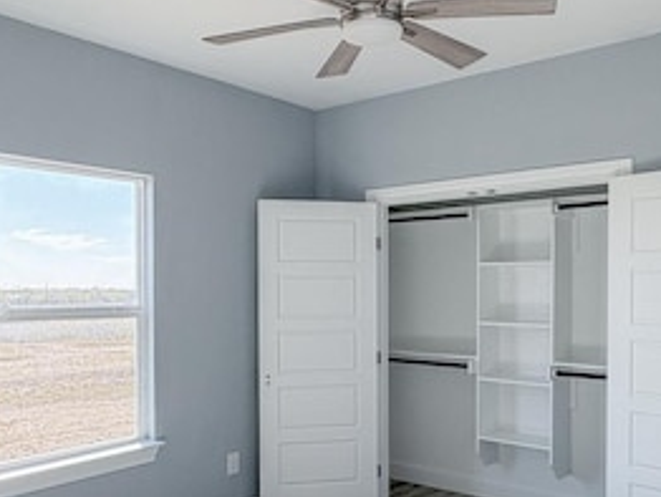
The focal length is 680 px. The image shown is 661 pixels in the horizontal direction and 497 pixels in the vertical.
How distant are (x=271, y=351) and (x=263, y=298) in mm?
345

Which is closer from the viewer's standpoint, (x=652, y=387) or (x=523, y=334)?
(x=652, y=387)

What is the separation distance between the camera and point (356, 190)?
477cm

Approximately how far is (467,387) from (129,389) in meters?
2.47

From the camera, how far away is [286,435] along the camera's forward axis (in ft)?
14.3

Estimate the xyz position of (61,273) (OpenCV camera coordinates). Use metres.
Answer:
(-1.37, 0.15, 3.62)

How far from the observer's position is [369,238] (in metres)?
4.52

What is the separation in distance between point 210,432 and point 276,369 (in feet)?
1.85

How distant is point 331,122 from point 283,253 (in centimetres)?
110

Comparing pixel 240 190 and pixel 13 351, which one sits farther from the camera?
pixel 240 190

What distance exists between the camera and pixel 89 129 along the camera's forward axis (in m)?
3.72

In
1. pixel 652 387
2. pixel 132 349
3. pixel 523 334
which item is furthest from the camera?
pixel 523 334

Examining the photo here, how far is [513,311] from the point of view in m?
4.80

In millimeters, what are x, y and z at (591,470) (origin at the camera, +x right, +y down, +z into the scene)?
(1743, 1487, 4330)

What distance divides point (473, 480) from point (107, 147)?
337 cm

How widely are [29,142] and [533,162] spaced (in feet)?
8.74

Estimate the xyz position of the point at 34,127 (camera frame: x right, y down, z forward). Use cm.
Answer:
(-143, -57, 350)

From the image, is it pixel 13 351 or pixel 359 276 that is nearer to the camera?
pixel 13 351

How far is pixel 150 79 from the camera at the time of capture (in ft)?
13.2

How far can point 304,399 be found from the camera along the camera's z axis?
4397 millimetres

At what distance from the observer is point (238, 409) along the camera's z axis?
14.3 feet

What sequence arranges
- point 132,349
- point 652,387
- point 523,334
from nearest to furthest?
point 652,387, point 132,349, point 523,334

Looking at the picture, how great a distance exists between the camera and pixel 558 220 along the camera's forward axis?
445 cm
